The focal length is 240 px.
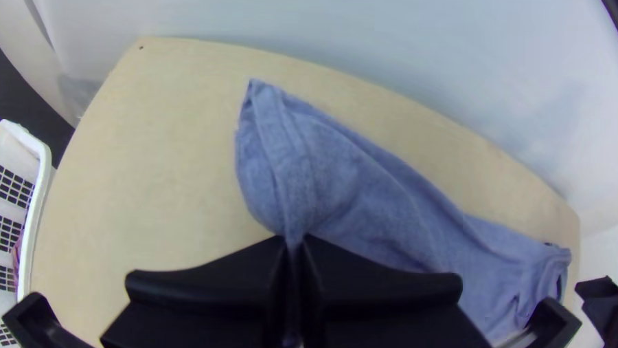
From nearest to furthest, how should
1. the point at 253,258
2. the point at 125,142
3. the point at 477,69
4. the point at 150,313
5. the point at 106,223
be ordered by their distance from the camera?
the point at 150,313
the point at 253,258
the point at 106,223
the point at 125,142
the point at 477,69

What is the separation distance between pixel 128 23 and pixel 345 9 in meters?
0.329

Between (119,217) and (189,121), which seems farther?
(189,121)

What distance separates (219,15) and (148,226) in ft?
0.863

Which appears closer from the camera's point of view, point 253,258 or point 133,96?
point 253,258

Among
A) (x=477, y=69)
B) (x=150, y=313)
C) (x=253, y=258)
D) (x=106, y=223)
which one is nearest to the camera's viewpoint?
(x=150, y=313)

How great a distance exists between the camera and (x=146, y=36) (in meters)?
0.261

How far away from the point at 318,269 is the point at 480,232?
0.282m

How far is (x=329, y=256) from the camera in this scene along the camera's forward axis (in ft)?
0.230

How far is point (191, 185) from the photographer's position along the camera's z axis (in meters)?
0.203

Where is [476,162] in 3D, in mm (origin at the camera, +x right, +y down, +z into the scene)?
(241, -17, 277)

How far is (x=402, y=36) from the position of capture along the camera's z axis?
231 millimetres

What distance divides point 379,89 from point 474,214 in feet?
0.665

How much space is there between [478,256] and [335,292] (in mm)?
283

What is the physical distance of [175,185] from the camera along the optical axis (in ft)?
0.656

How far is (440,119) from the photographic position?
28.8cm

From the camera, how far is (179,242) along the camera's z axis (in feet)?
0.602

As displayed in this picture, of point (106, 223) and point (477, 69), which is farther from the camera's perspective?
point (477, 69)

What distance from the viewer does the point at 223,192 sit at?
0.206 m

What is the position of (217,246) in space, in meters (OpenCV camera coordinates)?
(-0.079, 0.063, 0.189)

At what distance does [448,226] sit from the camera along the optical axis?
0.740ft

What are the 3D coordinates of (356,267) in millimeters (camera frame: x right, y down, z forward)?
(13, 26, 61)

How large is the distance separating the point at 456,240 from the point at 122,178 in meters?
0.368
